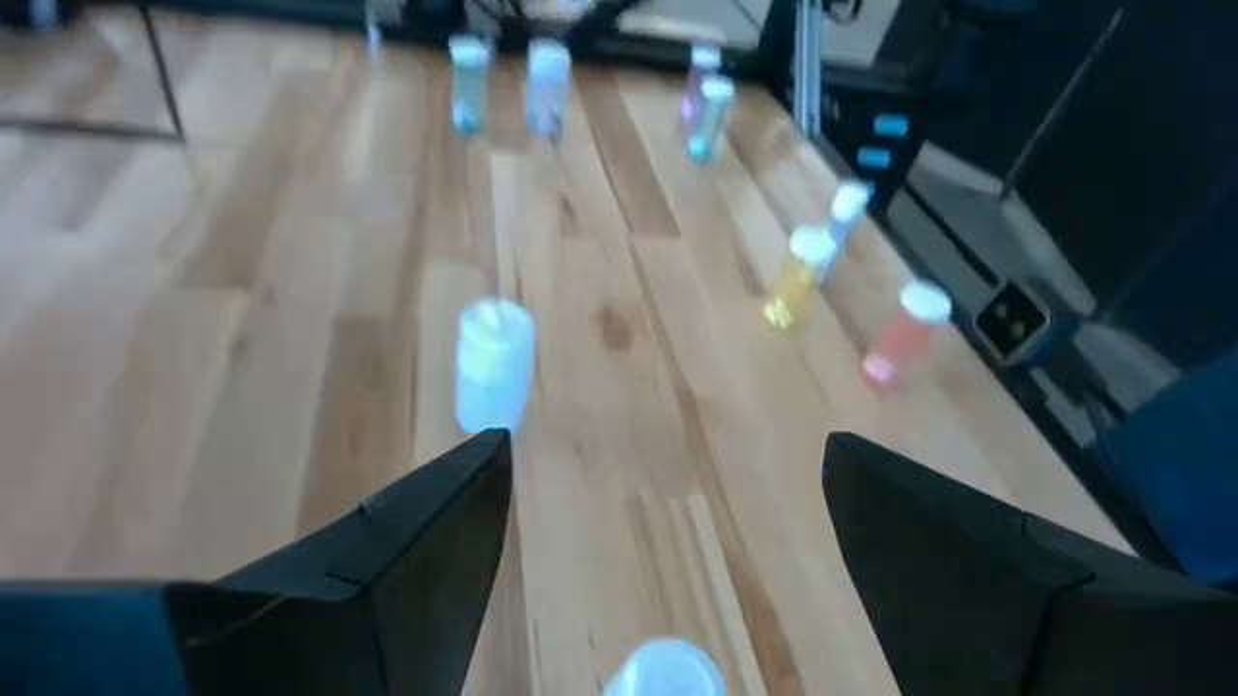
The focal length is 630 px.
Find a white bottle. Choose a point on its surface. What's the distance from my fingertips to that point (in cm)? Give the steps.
Where the fingertips would meet: at (681, 463), depth ≈ 11.0 cm
White bottle: at (496, 341), depth ≈ 25.9 cm
Forward = object depth − fingertip depth = 25.9 − 11.0 = 14.9 cm
Right of the fingertips ≈ -6.3 cm
Down from the fingertips ≈ -2.4 cm
Straight-line distance = √(forward² + right² + down²) = √(14.9² + (-6.3)² + (-2.4)²) = 16.4 cm
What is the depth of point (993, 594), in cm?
6.8
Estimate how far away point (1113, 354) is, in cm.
205.4
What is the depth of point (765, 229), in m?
0.49
